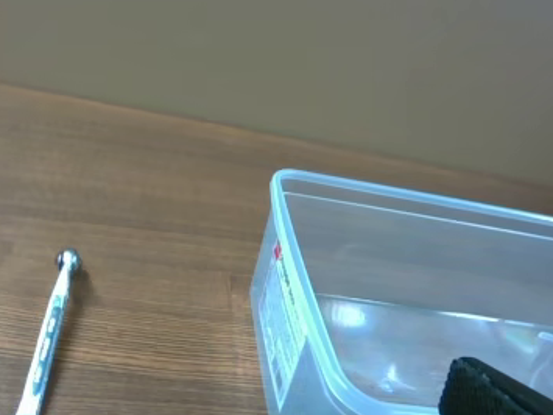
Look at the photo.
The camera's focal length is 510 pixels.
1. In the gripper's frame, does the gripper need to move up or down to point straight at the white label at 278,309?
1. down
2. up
1. down
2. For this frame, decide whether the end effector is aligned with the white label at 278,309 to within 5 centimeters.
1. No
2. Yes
1. No
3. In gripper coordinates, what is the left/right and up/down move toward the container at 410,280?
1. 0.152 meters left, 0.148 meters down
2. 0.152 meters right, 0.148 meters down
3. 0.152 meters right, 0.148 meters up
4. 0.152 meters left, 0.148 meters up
2. 0.152 meters right, 0.148 meters down
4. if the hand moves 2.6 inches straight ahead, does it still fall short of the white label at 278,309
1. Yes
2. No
1. Yes
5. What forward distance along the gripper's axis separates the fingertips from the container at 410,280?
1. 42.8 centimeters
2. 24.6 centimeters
2. 24.6 centimeters
